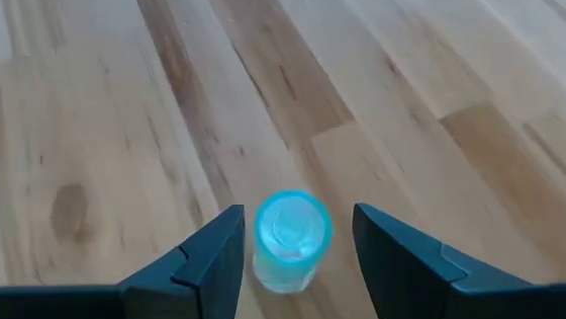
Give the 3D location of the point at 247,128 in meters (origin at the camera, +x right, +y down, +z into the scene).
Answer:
(-0.020, -0.017, 0.180)

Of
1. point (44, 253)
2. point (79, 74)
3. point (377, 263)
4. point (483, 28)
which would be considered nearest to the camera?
point (377, 263)

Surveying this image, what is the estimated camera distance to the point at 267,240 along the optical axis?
0.302 feet

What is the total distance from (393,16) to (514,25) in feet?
0.283

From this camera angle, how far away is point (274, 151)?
0.175 meters

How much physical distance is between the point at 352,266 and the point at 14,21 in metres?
0.249

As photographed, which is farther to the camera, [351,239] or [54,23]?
[54,23]

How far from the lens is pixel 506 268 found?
0.517 feet

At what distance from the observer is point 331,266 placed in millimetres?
152

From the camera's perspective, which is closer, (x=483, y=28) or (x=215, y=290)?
(x=215, y=290)

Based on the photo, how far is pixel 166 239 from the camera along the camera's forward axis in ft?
0.496

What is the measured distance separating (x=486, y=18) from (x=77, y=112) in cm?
27.3

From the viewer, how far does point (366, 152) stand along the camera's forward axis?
179 millimetres

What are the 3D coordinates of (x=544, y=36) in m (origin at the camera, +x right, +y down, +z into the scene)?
(0.180, -0.084, 0.229)

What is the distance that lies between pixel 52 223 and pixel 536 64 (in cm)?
29.7

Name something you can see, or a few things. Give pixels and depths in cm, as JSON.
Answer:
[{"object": "teal bottle", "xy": [291, 238], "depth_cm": 9.3}]

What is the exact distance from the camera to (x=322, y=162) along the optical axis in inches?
6.87

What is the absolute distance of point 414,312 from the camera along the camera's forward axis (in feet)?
0.233
